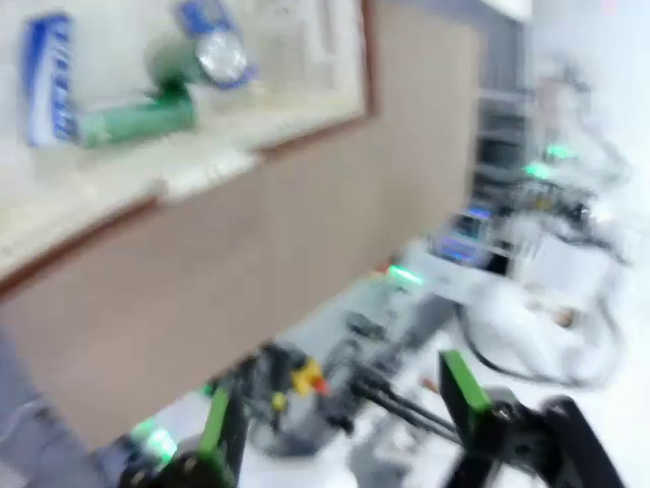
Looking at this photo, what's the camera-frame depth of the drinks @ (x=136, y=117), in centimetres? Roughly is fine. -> 33 cm
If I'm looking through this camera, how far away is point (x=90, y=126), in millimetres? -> 312 mm
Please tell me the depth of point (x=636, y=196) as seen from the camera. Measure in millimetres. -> 3040 mm
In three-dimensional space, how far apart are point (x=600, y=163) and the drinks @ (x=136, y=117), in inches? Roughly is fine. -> 175 in
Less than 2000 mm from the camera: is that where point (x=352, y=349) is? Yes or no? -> yes
